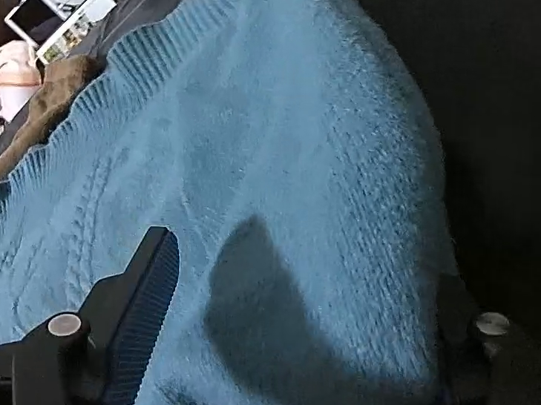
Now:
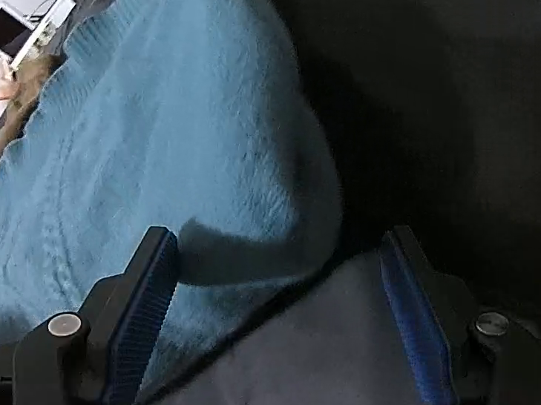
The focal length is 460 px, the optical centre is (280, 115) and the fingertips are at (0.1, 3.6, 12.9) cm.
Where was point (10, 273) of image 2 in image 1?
[23, 301]
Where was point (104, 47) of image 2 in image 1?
[156, 65]
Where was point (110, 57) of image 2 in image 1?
[164, 79]
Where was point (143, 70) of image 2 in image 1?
[215, 105]
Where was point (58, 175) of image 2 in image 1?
[91, 205]
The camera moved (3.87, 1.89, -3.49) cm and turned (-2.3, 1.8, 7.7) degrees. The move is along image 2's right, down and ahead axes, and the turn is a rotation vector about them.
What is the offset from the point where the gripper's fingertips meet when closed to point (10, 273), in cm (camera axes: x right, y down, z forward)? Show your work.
Match in image 1: (23, 301)
Lens distortion: too large to triangulate
Depth ≈ 26.9 cm
Right of the camera ≈ -19.1 cm
Down from the camera ≈ 11.2 cm
From the fingertips = (right, down, depth) − fingertips = (-19.1, 11.2, 26.9) − (0.1, 3.6, 12.9) = (-19.2, 7.6, 14.0) cm
If I closed now, would that point be between the fingertips? no
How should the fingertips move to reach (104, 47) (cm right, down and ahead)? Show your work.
Match in image 1: (156, 65)
Lens distortion: too large to triangulate
Depth ≈ 34.0 cm
Right of the camera ≈ -13.9 cm
Down from the camera ≈ -5.3 cm
From the fingertips = (right, down, depth) − fingertips = (-13.9, -5.3, 34.0) − (0.1, 3.6, 12.9) = (-14.0, -8.9, 21.1) cm
If I closed now, would that point be between the fingertips? no
